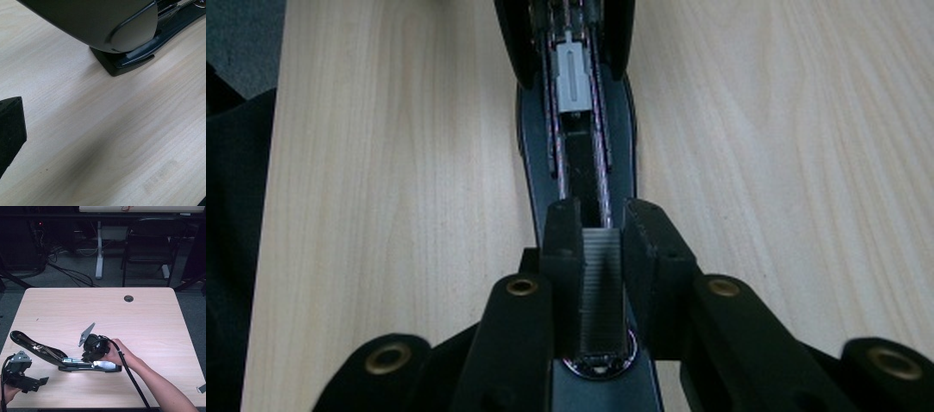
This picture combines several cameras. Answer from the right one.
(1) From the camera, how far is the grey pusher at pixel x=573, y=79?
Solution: 13.7 cm
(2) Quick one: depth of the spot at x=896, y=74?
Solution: 17.7 cm
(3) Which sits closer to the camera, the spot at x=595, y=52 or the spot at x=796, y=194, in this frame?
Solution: The spot at x=595, y=52
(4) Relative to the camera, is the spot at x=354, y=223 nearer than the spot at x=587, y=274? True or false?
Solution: False
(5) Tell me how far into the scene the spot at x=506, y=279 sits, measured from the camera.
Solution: 7.4 cm
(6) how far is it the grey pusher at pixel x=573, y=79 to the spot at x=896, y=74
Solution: 16.0 cm
